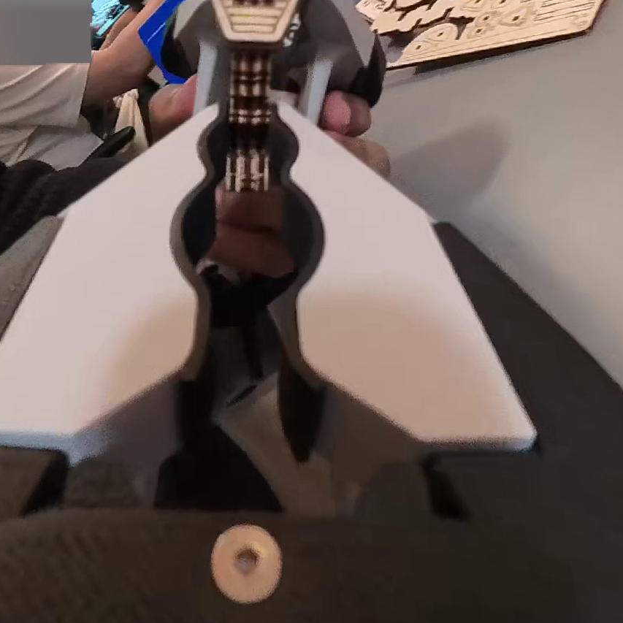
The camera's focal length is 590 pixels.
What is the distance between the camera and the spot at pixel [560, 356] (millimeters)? 80 mm
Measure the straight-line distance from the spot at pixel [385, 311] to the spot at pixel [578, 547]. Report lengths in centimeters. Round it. 3 cm
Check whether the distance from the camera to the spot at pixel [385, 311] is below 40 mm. nope
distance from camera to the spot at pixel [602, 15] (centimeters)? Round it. 25 cm
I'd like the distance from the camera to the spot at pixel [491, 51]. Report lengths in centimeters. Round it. 29 cm
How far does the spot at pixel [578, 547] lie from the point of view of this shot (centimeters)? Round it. 7 cm
